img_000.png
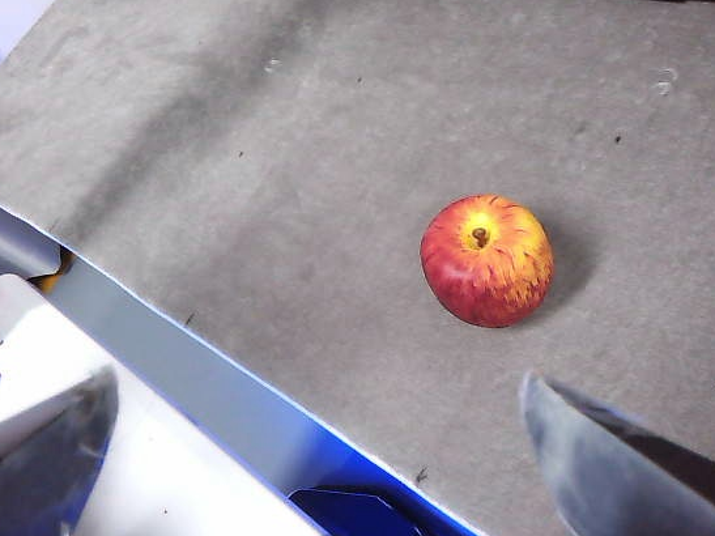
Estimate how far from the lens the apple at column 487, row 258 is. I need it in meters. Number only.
0.310

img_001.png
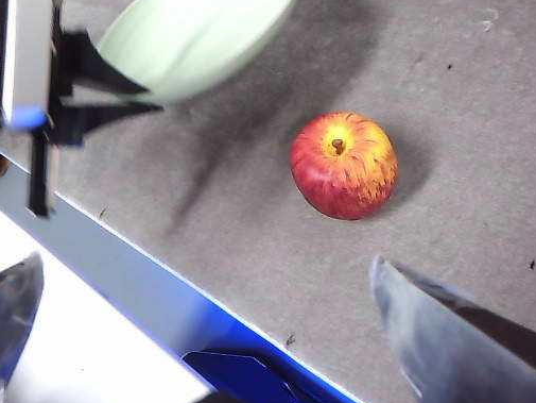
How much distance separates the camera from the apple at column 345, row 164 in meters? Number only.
0.309

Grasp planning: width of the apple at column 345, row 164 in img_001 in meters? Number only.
0.069

